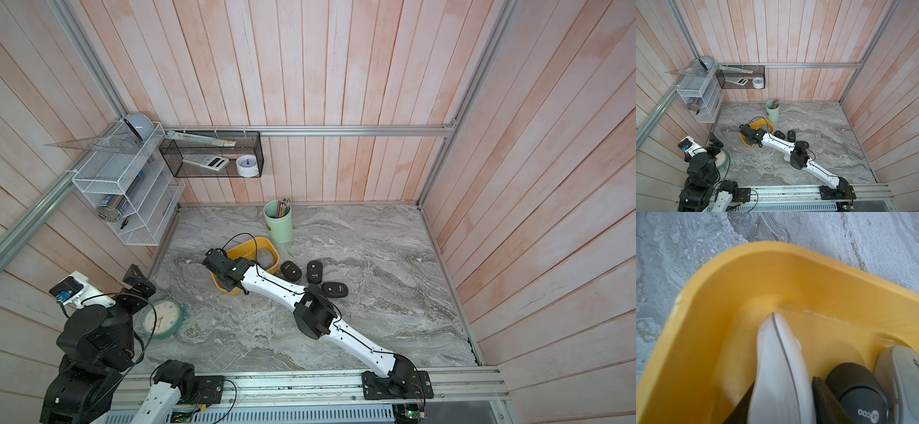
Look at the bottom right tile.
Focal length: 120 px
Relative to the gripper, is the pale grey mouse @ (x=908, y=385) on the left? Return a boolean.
false
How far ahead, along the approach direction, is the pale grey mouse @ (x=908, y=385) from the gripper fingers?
~0.6 centimetres
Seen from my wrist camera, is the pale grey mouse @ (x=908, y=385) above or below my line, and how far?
1.0 centimetres down
